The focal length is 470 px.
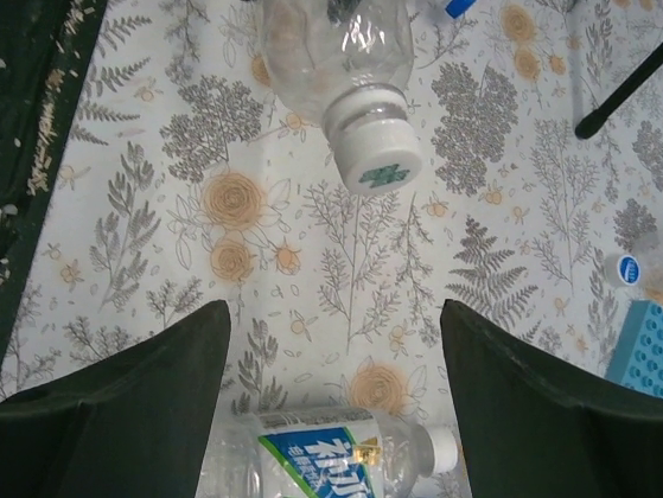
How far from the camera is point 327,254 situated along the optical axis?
340mm

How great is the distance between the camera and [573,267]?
41.5 centimetres

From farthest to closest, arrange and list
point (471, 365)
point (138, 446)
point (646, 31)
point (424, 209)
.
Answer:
point (646, 31), point (424, 209), point (471, 365), point (138, 446)

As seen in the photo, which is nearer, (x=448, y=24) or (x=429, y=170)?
(x=429, y=170)

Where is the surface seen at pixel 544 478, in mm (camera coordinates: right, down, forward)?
(35, 37, 74)

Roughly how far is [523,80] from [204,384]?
42.2 cm

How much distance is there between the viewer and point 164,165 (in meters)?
0.312

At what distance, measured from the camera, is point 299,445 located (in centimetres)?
25.1

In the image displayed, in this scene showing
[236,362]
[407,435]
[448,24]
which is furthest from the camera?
[448,24]

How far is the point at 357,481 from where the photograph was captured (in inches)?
10.07

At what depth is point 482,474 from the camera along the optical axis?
10.8cm

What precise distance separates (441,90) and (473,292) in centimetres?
17.3

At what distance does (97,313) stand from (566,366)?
27.1cm

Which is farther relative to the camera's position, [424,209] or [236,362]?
[424,209]

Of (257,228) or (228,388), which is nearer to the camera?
(228,388)

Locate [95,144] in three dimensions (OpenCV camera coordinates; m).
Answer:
(-0.152, -0.067, 0.300)

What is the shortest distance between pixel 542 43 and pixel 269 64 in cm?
37.6

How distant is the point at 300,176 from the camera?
343 mm

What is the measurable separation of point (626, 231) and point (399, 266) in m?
0.253

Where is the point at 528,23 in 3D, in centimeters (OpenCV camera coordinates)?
(19.1, -21.9, 44.5)

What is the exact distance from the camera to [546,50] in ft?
1.467

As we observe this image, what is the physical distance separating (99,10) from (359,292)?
273 mm

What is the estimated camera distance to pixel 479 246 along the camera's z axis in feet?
1.264
